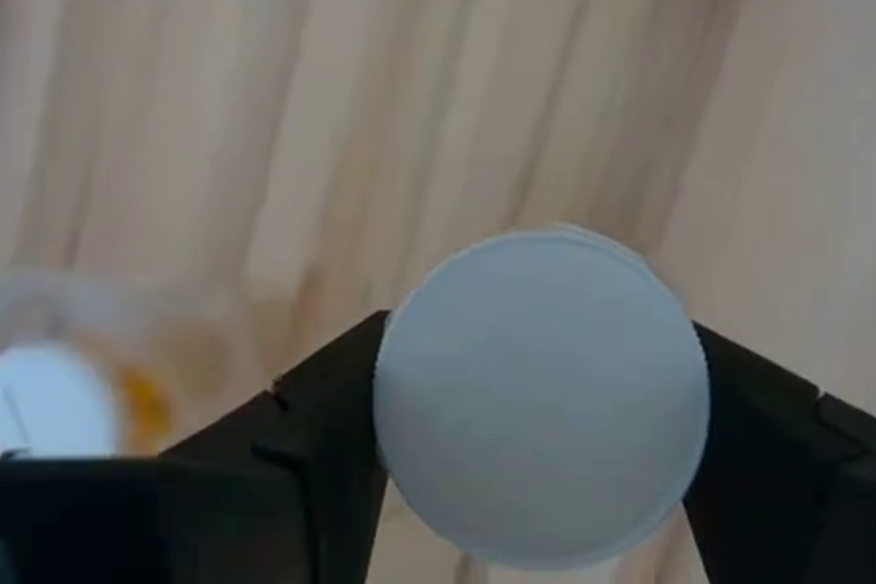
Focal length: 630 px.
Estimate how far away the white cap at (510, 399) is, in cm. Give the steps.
Physical span ≈ 4.3 cm
Edge pixels: (374, 399), (709, 399)
Span in the image = 709 − 374 = 335 px
Distance from the camera = focal length × physical span / span in the image = 630 × 4.3 / 335 = 8.1 cm
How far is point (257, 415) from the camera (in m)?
0.069
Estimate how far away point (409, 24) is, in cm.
21.6
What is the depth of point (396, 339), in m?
0.081
